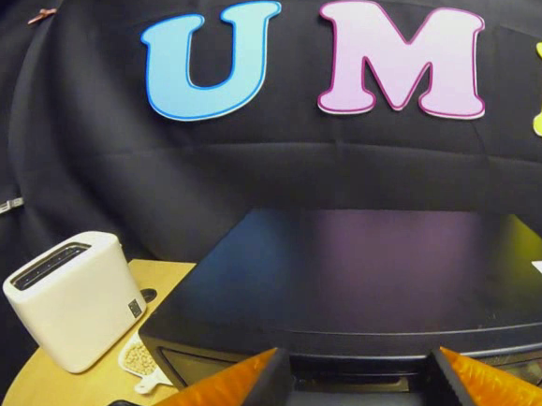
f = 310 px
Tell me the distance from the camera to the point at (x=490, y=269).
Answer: 17.7 cm
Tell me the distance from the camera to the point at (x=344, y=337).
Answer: 14.2 cm
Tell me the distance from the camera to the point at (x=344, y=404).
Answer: 10.8 cm
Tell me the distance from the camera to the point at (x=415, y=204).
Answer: 62.9 cm
